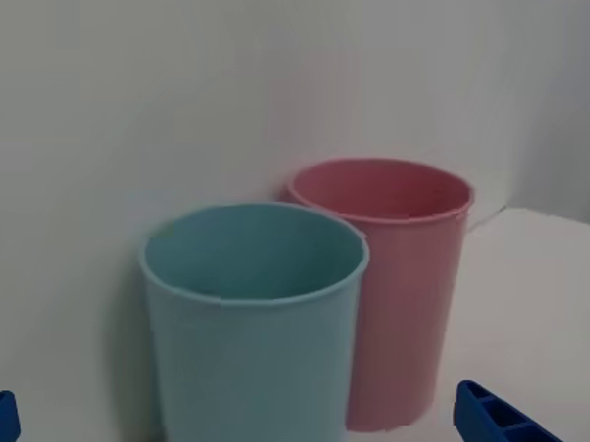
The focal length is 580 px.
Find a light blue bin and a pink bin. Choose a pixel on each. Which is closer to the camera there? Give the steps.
Light blue bin: pixel (258, 383), depth ≈ 38.2 cm
Pink bin: pixel (397, 282), depth ≈ 48.0 cm
Depths: 38.2 < 48.0
Closer: light blue bin
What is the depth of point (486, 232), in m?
0.92
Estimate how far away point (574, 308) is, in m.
0.71
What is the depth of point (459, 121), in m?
0.79
